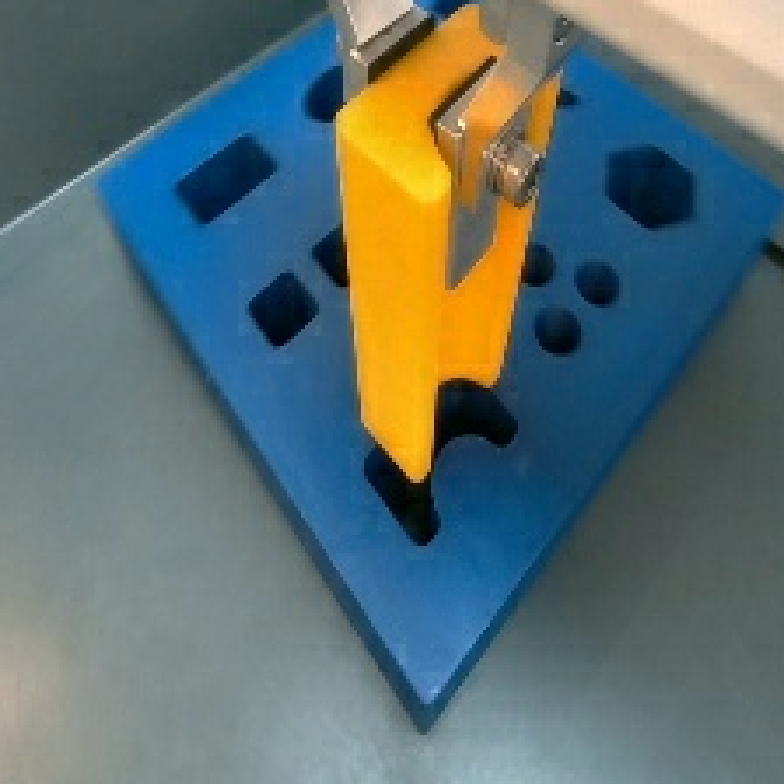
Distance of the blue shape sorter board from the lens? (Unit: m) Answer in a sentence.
The blue shape sorter board sits about 0.245m away.
